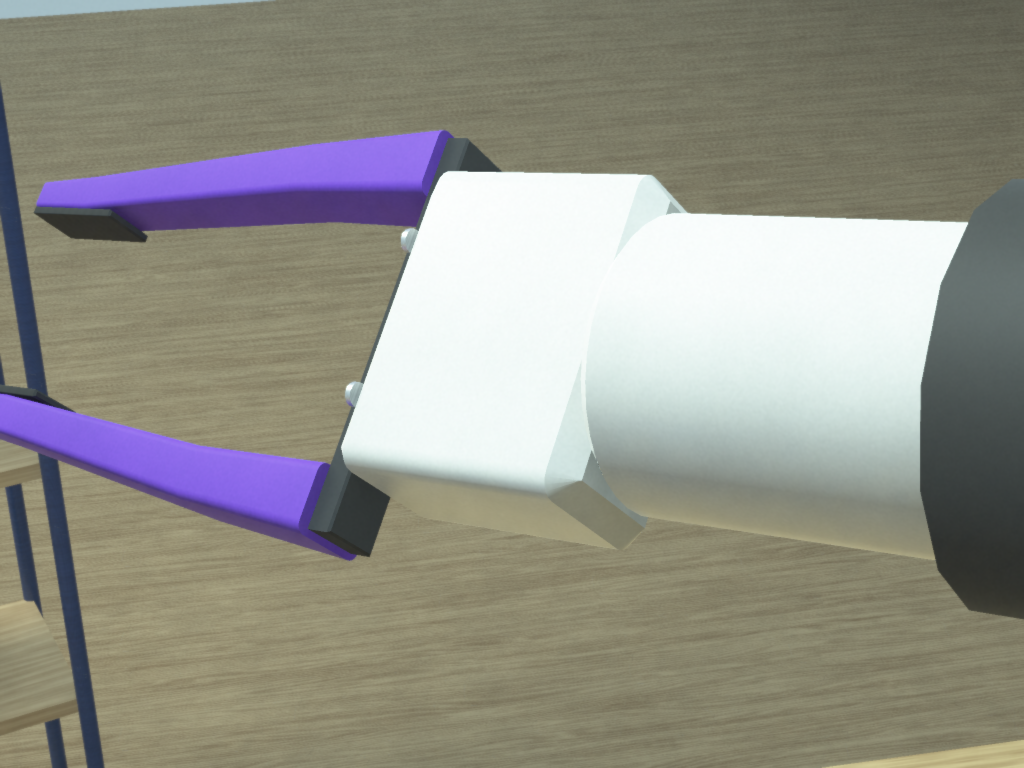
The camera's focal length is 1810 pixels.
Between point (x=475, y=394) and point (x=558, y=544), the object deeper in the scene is point (x=558, y=544).
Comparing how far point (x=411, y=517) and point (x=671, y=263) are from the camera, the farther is point (x=411, y=517).
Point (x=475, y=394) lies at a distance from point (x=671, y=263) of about 0.048 m.
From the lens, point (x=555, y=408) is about 0.322 m away.
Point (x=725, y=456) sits 0.299 m from the camera.
